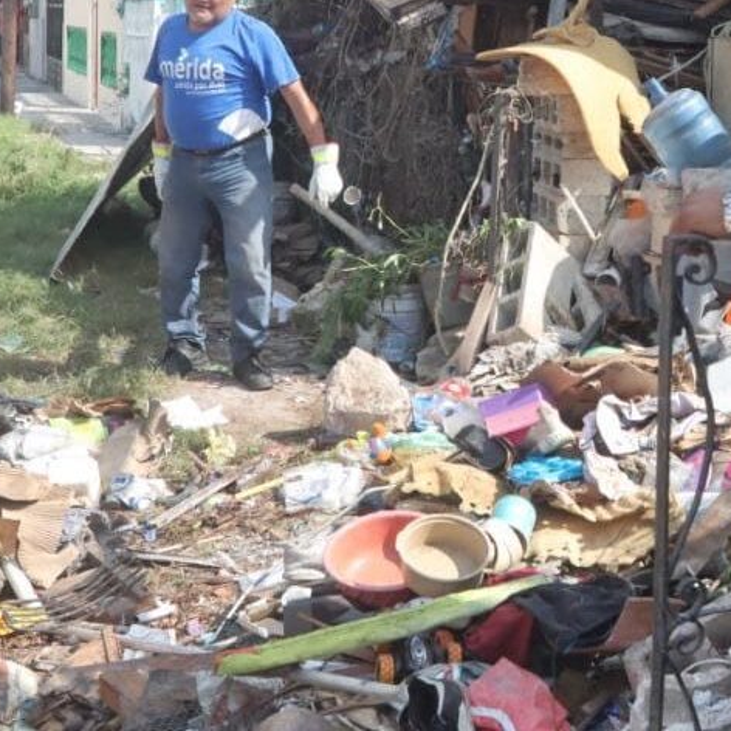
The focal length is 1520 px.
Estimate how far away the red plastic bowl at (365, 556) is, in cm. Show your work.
Edges: (328, 577), (419, 513)
Real span ≈ 30.3 cm
Span in the image = √((419 − 328)² + (577 − 513)²) = 111 px
Distance = focal length × real span ÷ span in the image = 1520 × 30.3 ÷ 111 = 414.9 cm
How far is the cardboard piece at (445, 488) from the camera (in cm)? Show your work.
Edges: (395, 472), (497, 498)
Real span ≈ 33.8 cm
Span in the image = √((497 − 395)² + (498 − 472)²) = 105 px
Distance = focal length × real span ÷ span in the image = 1520 × 33.8 ÷ 105 = 489.3 cm
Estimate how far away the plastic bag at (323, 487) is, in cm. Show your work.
Edges: (278, 486), (366, 486)
Real span ≈ 30.3 cm
Span in the image = 366 − 278 = 88 px
Distance = focal length × real span ÷ span in the image = 1520 × 30.3 ÷ 88 = 523.4 cm
